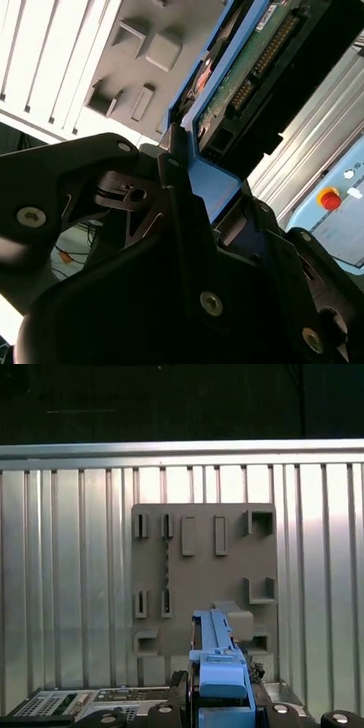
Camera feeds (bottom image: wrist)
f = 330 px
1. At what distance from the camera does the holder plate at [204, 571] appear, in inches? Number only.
18.3
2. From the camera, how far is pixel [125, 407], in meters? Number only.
1.313
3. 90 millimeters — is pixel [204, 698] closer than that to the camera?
No
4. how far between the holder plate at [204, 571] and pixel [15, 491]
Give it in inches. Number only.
11.7
